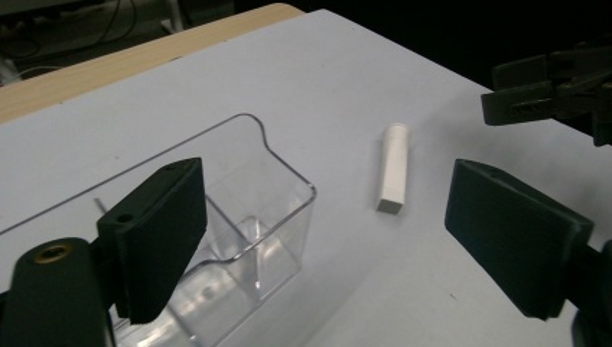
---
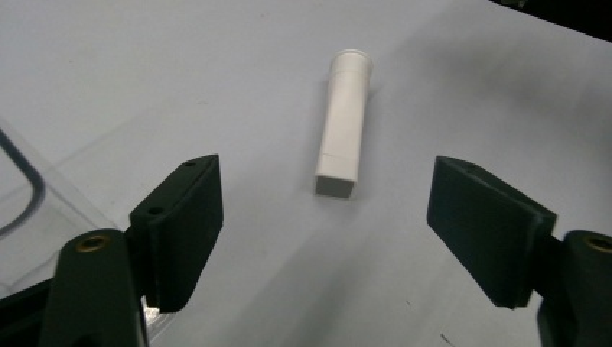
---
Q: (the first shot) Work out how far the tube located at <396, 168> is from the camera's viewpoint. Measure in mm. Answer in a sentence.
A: The depth of the tube located at <396, 168> is 268 mm.
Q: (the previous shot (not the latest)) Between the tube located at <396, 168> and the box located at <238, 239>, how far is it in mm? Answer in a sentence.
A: Going straight from the box located at <238, 239> to the tube located at <396, 168> covers 163 mm.
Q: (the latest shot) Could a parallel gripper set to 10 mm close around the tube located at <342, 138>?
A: Nope
